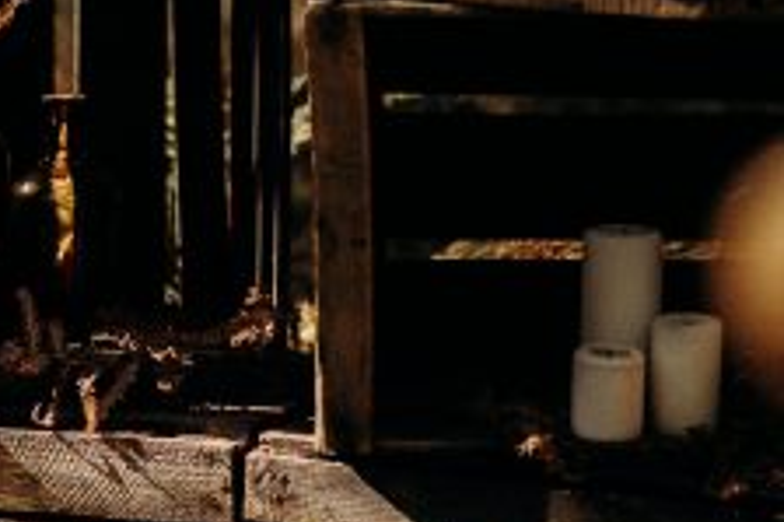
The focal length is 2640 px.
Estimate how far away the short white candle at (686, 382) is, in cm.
378.7
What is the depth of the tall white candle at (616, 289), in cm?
393.8
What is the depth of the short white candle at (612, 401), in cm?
375.4
